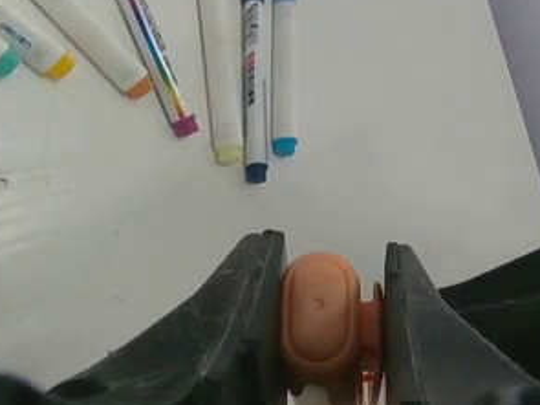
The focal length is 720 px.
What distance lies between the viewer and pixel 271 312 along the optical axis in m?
0.102

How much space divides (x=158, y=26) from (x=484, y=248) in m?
0.341

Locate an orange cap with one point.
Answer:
(326, 328)

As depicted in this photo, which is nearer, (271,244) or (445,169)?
(271,244)

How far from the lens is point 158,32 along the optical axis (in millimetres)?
327

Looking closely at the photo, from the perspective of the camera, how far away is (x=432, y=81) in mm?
555

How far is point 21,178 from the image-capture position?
258 millimetres

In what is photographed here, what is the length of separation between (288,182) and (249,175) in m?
0.035

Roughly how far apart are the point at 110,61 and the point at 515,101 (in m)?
0.523

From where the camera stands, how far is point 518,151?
26.88 inches

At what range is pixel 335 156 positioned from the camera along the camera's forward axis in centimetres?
41.9

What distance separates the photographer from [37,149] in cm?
26.6

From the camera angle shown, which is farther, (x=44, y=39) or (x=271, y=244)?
(x=44, y=39)

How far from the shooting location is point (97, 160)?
0.285 meters

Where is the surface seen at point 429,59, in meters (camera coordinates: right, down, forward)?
(0.128, -0.114, 0.559)

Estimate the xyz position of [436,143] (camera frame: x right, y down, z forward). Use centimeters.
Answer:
(12.7, -4.5, 53.4)

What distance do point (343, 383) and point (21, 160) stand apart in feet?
0.684

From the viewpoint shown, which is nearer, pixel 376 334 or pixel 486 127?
pixel 376 334
